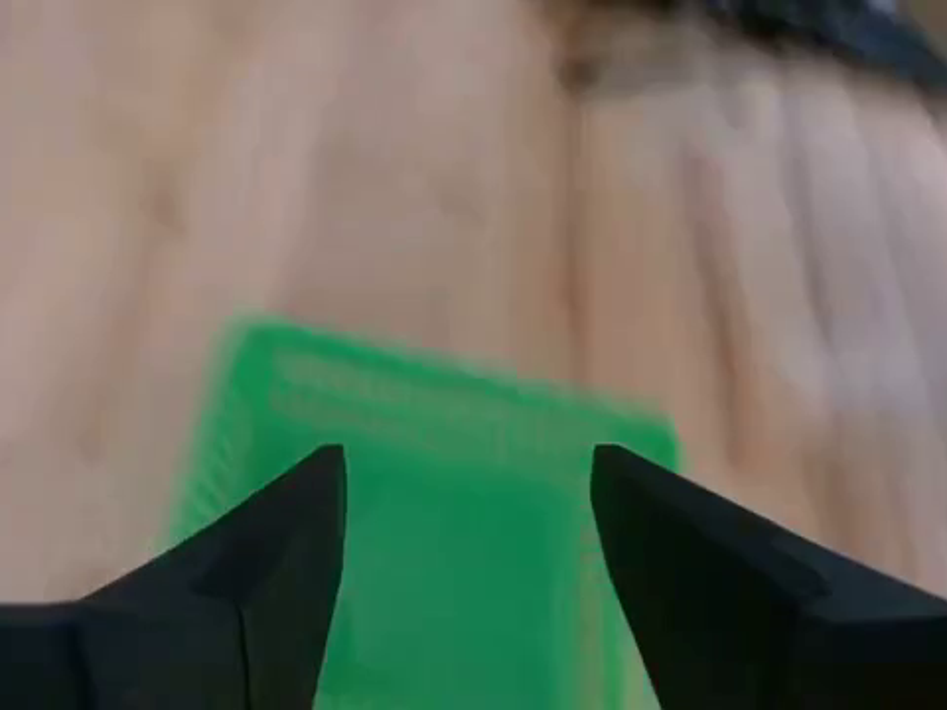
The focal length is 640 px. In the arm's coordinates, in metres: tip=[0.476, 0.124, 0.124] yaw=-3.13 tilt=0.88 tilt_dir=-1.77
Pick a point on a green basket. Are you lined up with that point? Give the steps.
Green basket: pixel (482, 624)
Where the gripper would land if lowered vertically: (355, 585)
Offset right in the image ~ 0.046 m
Offset up in the image ~ -0.012 m
Image right, in the arm's axes = (cos(yaw), sin(yaw)) = (cos(-3.13), sin(-3.13)) = (-1.000, -0.012)
Image up, in the arm's axes = (-sin(yaw), cos(yaw)) = (0.012, -1.000)
Move = offset right * image right + offset up * image up = 0.046 * (-1.000, -0.012) + (-0.012) * (0.012, -1.000) = (-0.046, 0.011) m
New position = tip + move = (0.476, 0.124) + (-0.046, 0.011) = (0.430, 0.135) m
Distance to move = sqrt((-0.046)**2 + 0.011**2) = 0.047 m
Lined up (within 0.02 m)? 0.047 >= 0.02, so no
